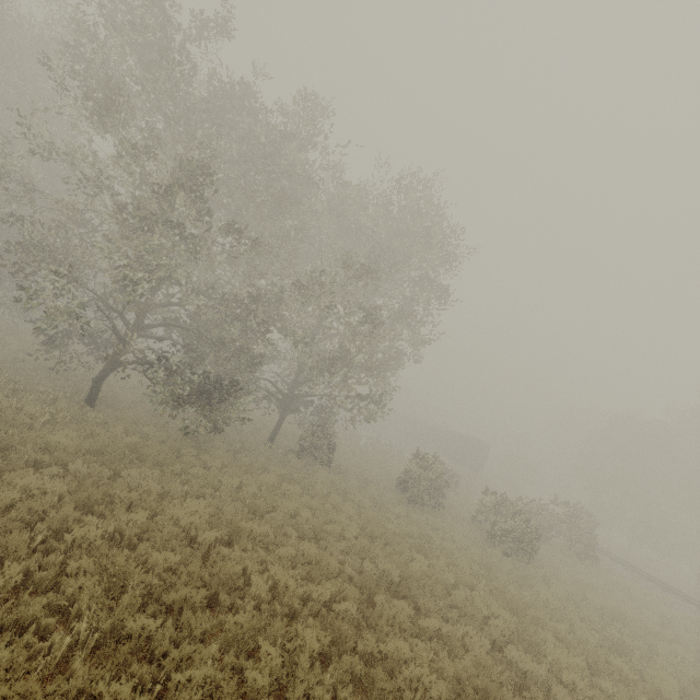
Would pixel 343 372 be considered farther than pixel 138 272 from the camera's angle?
Yes

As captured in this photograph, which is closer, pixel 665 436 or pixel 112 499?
pixel 112 499

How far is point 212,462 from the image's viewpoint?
1362cm

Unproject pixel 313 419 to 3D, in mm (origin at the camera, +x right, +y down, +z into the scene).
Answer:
(-2511, 4759, 23984)

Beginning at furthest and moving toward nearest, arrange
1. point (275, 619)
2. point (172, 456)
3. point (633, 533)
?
point (633, 533) > point (172, 456) > point (275, 619)

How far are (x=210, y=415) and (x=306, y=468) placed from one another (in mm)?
6037

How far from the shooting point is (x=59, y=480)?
8555 millimetres

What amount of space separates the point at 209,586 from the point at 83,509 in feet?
12.5

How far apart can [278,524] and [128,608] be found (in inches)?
202

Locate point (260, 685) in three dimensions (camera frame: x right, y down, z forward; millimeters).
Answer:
(-1332, 5010, 5230)

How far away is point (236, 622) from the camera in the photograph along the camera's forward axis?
616 cm

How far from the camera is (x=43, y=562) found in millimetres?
5973

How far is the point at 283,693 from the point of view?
555cm

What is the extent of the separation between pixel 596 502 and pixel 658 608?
17941mm

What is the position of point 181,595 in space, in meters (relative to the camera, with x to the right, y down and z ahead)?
(-2.88, 4.18, 5.96)

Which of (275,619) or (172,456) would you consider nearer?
(275,619)

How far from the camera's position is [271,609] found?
711cm

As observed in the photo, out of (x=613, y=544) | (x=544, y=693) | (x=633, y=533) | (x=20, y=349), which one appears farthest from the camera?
(x=613, y=544)

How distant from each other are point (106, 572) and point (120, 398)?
1353 cm
